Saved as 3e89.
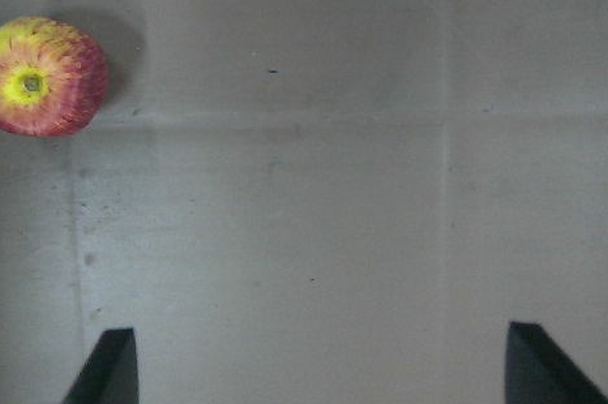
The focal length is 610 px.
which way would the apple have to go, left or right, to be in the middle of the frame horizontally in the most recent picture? right
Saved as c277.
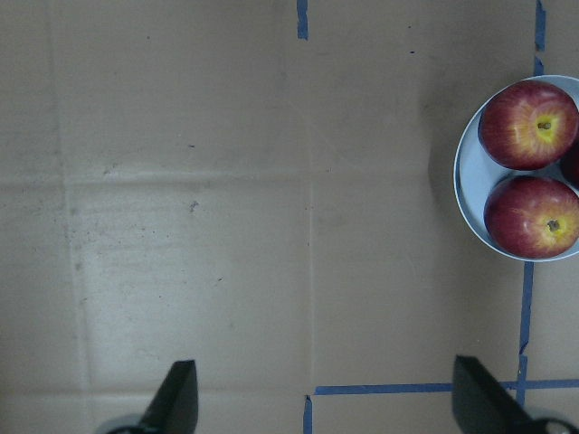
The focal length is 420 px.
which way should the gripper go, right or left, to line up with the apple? right
